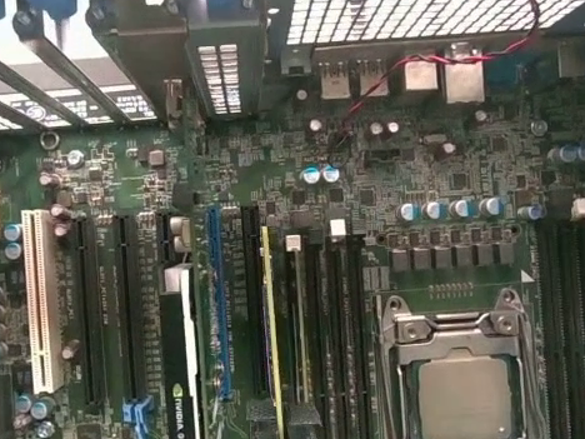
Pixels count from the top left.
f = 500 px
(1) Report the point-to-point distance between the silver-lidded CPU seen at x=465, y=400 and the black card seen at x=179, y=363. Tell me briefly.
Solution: Somewhere around 147 mm.
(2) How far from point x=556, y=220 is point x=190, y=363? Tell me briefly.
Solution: About 190 mm apart.
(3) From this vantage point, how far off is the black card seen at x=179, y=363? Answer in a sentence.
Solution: It's roughly 169 mm from the lens.
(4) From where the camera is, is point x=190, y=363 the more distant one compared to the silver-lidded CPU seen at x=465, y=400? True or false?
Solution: false
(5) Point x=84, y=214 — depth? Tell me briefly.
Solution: Depth: 236 mm.
